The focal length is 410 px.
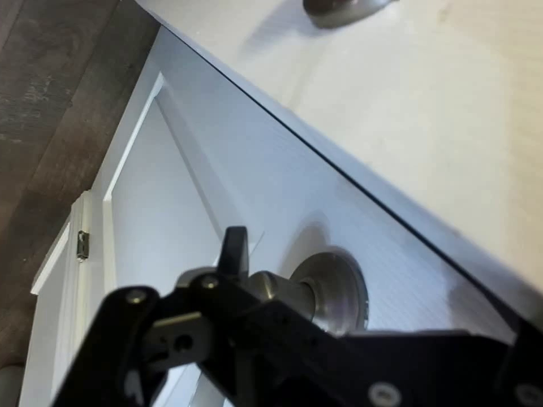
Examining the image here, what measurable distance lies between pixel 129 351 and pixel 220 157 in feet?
1.151

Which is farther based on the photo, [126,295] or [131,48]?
[131,48]

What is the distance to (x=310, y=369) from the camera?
7.7cm

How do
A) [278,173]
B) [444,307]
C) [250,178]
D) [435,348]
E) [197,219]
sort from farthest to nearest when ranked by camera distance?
[197,219], [250,178], [278,173], [444,307], [435,348]

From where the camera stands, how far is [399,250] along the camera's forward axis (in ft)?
0.649

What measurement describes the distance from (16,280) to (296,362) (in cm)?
128.8

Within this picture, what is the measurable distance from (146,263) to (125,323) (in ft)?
1.462

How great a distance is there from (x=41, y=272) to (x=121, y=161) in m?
0.468

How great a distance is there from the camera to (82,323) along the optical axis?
67.8 cm

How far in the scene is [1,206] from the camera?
3.452ft

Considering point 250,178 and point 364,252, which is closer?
point 364,252

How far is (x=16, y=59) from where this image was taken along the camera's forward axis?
927mm

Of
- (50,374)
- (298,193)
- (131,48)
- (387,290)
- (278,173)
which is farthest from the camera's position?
(131,48)

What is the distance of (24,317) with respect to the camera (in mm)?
1206

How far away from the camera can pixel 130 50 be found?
0.991 metres

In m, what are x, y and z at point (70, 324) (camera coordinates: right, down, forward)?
(-0.329, 0.199, 0.694)

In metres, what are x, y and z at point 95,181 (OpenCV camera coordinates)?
(-0.445, -0.057, 1.068)

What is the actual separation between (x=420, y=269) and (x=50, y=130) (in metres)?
1.039

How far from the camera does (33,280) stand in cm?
117.0

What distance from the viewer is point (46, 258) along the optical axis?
1134 mm

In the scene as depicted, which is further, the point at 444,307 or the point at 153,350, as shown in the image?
the point at 444,307

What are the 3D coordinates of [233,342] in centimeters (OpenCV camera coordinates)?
(-0.9, 3.2, 9.7)

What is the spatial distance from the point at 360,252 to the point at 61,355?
0.609 metres
